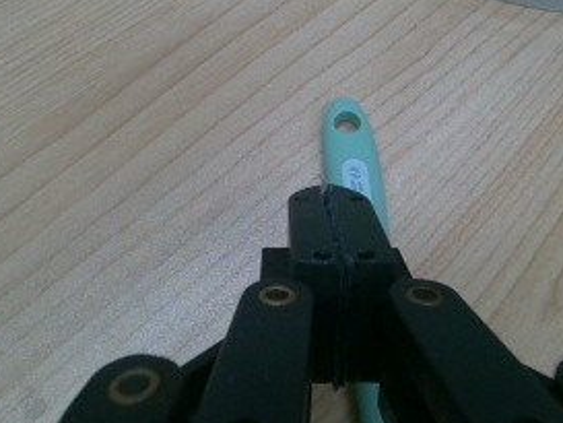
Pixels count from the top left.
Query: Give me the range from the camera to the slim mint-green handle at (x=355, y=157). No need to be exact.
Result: The slim mint-green handle at (x=355, y=157) lies at roughly 123 millimeters from the camera.
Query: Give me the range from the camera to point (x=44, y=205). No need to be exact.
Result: Point (x=44, y=205) lies at roughly 128 millimeters from the camera.
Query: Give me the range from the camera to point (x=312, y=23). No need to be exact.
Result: Point (x=312, y=23) lies at roughly 146 millimeters from the camera.
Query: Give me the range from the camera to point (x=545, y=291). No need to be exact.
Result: Point (x=545, y=291) lies at roughly 118 millimeters from the camera.
